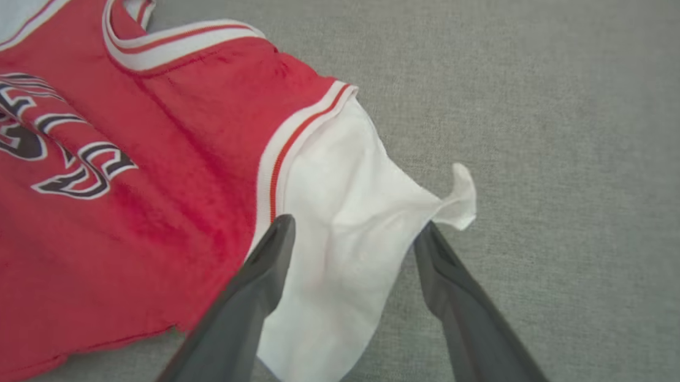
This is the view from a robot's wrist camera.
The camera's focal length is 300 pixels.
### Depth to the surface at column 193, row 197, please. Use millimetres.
Around 163 mm.

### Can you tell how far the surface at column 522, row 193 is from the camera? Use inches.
I'd say 6.4 in.

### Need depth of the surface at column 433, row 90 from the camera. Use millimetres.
I'd estimate 192 mm.

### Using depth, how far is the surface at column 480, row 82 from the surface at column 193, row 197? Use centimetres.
My estimate is 18.8 cm.

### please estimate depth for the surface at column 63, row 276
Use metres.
0.136 m.

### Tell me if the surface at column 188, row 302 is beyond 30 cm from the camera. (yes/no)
no

